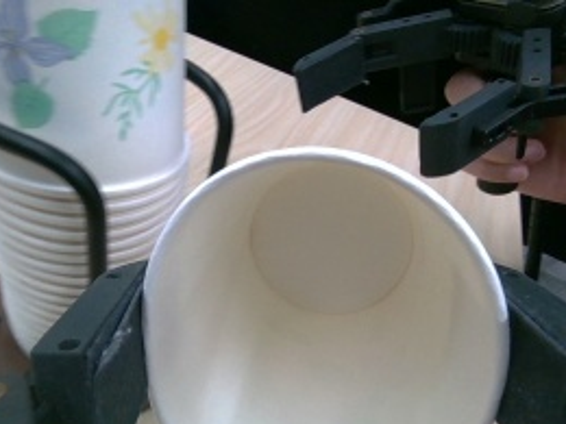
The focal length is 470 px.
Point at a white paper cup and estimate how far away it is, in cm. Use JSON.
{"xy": [327, 316], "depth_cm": 12.7}
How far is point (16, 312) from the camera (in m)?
0.19
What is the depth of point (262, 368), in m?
0.11
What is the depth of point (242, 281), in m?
0.12
